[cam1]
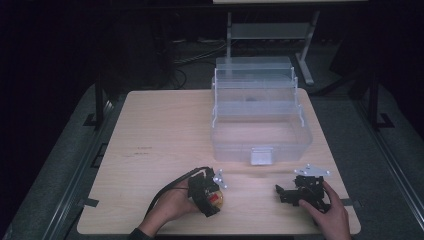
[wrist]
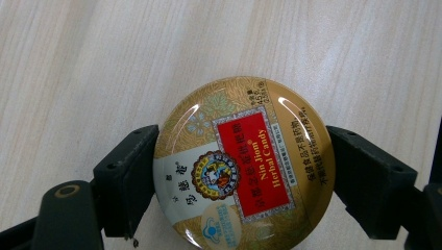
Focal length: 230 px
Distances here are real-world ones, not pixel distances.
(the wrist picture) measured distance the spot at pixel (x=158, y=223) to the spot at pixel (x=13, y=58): 108 millimeters.
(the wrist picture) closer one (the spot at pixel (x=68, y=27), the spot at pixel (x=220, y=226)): The spot at pixel (x=220, y=226).
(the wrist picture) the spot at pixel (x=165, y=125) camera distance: 78 millimeters.
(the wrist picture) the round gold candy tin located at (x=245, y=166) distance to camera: 87 millimeters.
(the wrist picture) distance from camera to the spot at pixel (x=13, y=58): 111 millimeters.
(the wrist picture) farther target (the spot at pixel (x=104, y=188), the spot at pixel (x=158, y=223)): The spot at pixel (x=158, y=223).
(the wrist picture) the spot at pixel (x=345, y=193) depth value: 81 millimeters.
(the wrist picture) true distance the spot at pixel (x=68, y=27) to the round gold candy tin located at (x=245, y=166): 111 millimeters.
